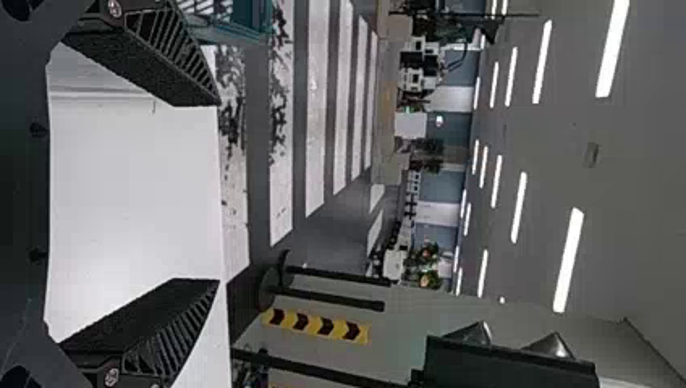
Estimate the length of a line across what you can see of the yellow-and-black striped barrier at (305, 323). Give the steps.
Actual size ≈ 78.9 cm
Opposite edges: (262, 316), (367, 335)
Apparent size = √((367 − 262)² + (335 − 316)²) = 107 px
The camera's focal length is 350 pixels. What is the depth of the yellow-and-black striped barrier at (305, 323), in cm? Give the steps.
Depth = focal length × actual size / apparent size = 350 × 78.9 / 107 = 258.1 cm
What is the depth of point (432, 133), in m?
13.18
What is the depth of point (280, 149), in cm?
263.7
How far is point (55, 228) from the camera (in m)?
0.35
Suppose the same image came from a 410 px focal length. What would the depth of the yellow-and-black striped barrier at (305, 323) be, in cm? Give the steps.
Depth = focal length × actual size / apparent size = 410 × 78.9 / 107 = 302.3 cm
